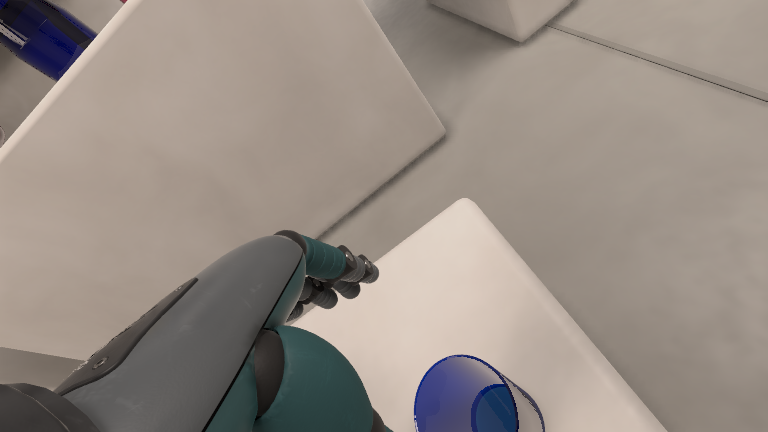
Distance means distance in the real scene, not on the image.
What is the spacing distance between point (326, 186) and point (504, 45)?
802 mm

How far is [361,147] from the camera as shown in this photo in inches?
40.57

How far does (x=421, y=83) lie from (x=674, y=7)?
0.78 m

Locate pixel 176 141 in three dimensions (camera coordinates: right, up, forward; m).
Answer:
(-0.527, 0.189, 0.846)

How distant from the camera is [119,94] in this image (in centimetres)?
74.4

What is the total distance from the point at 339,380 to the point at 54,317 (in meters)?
1.46

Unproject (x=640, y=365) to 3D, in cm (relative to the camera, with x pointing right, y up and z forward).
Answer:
(43.3, -25.2, 56.2)

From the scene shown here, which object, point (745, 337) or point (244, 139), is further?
point (244, 139)

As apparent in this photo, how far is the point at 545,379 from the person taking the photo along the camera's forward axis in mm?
272

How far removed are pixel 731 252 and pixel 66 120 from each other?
134.2 centimetres

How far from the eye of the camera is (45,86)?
3736mm

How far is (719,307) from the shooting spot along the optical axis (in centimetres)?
54.3

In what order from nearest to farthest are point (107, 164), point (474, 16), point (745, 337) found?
point (745, 337)
point (107, 164)
point (474, 16)

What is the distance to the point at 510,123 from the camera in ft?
3.23

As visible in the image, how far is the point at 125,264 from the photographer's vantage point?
3.374 ft

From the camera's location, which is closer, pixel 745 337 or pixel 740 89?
pixel 745 337

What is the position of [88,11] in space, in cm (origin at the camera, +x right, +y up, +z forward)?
(-306.8, 212.3, 346.0)

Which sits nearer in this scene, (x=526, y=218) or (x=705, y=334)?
(x=705, y=334)

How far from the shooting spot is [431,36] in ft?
4.91

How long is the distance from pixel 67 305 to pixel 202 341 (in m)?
1.40

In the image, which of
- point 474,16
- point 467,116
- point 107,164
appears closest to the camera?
point 107,164

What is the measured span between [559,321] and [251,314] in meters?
0.28

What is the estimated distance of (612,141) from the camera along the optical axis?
2.570 feet
